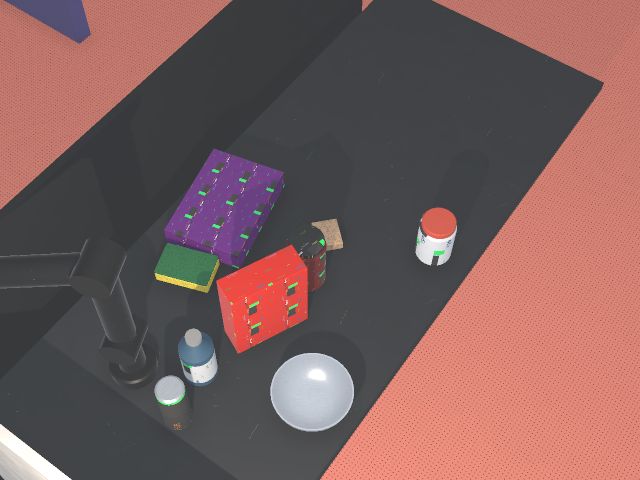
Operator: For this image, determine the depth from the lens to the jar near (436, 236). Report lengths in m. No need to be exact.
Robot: 1.8m
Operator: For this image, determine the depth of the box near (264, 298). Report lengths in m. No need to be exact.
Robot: 1.6m
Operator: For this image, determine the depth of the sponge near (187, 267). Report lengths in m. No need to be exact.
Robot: 1.8m
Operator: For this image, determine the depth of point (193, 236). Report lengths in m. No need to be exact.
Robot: 1.9m
